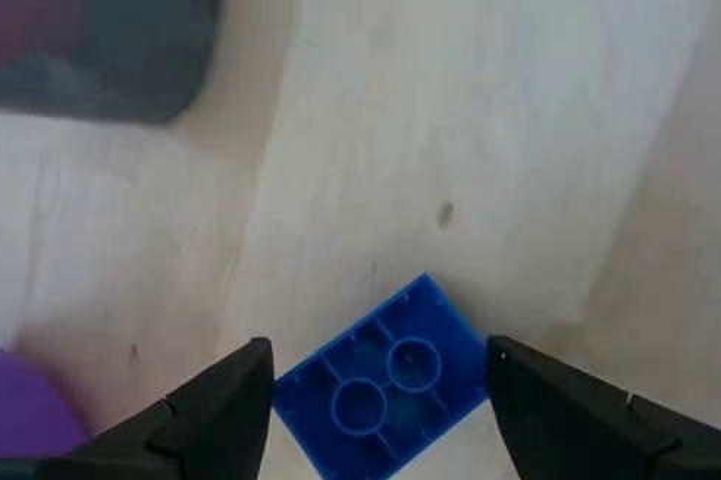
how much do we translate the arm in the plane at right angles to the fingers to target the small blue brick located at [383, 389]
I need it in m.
right 0.001 meters, down 0.005 meters
